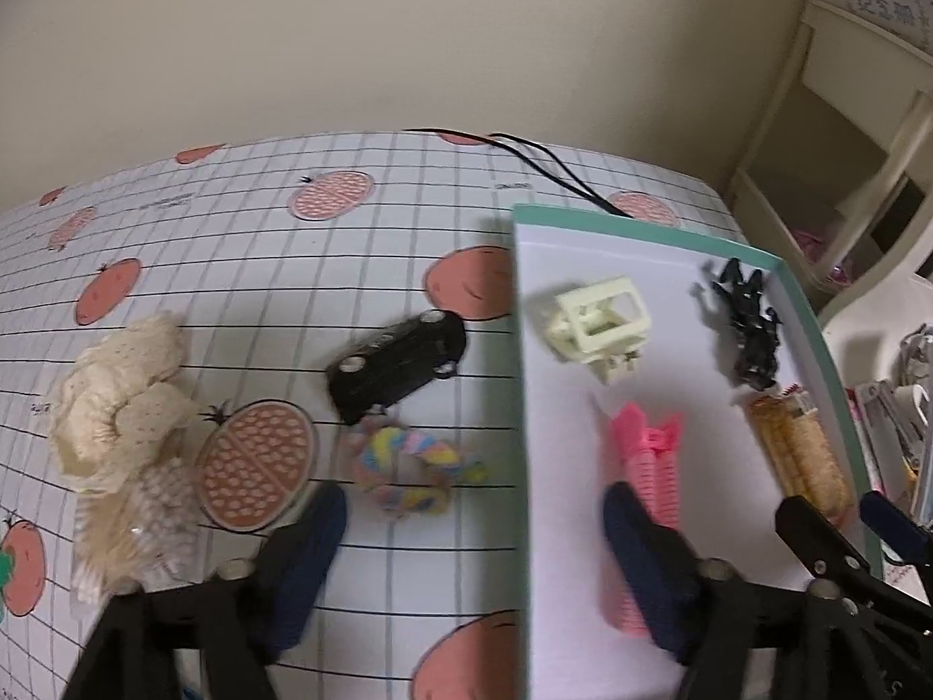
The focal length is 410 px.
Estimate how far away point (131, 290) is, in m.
0.222
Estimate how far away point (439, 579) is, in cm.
16.0
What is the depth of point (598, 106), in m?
0.374
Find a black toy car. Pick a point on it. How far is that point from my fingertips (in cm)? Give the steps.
Where the fingertips would meet: at (471, 487), depth ≈ 13.1 cm
Black toy car: at (397, 361), depth ≈ 18.1 cm
Ahead = object depth - fingertip depth = 18.1 - 13.1 = 5.0 cm
Right of the fingertips ≈ -3.3 cm
Down from the fingertips ≈ -4.3 cm
Total distance = √(ahead² + right² + down²) = √(5.0² + (-3.3)² + (-4.3)²) = 7.4 cm
